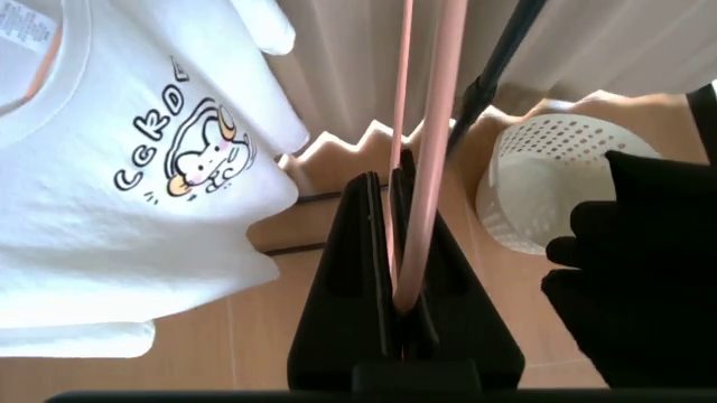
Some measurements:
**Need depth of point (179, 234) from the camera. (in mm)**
It's about 555 millimeters away.

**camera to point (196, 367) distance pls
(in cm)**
Close to 121.3 centimeters.

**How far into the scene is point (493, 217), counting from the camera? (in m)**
Approximately 1.026 meters.

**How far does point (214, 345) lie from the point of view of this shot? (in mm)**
Roughly 1223 millimeters from the viewpoint.

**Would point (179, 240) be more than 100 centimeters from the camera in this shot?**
no

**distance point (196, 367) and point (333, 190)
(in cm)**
74.8 centimeters or so.

